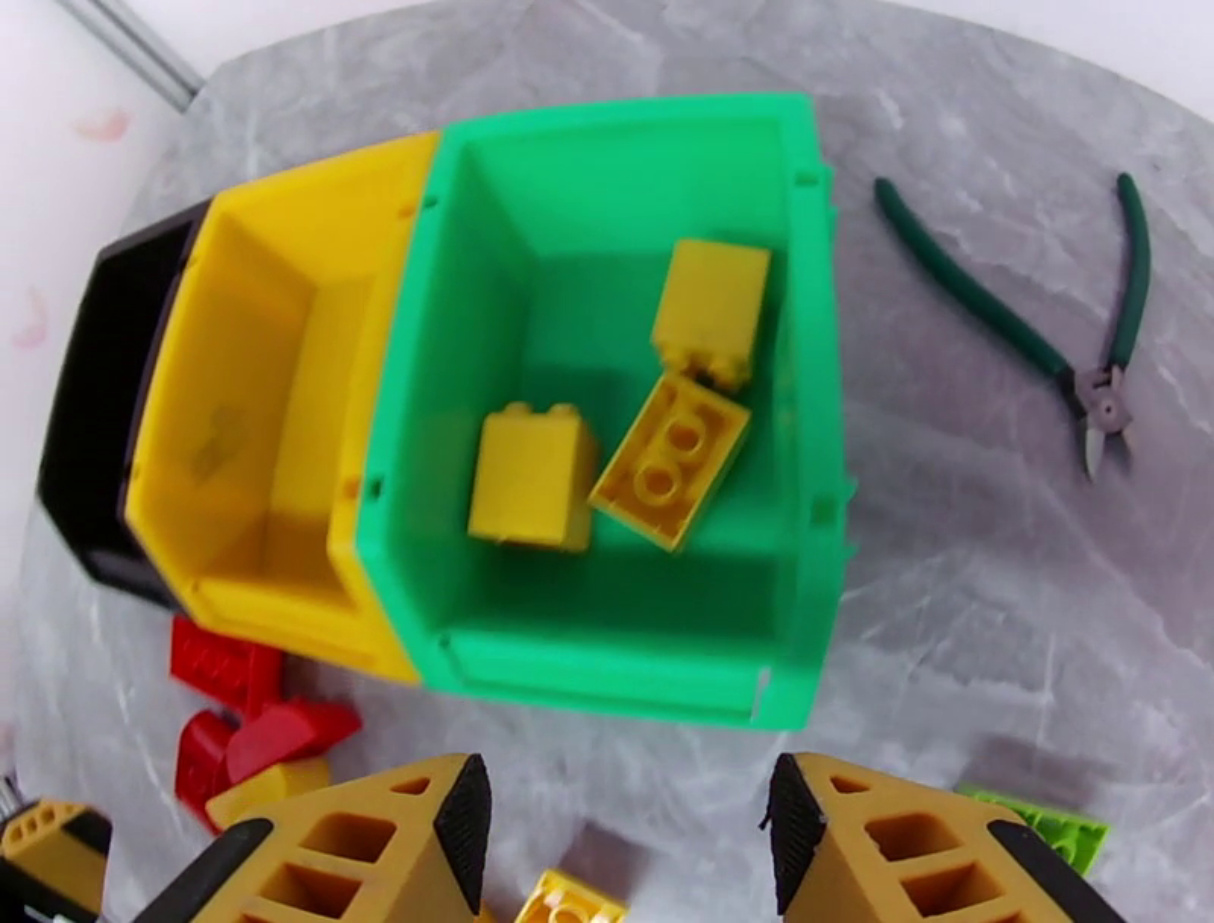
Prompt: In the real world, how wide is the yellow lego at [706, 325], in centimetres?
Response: Approx. 3.1 cm.

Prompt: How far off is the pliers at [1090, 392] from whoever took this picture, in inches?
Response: Approx. 7.2 in.

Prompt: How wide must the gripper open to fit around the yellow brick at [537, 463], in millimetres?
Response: Approx. 37 mm.

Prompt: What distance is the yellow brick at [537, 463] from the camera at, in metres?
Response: Approx. 0.197 m.

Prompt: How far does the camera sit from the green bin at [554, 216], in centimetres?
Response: Approx. 22.3 cm.

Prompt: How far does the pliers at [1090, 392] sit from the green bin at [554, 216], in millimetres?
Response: Approx. 210 mm.

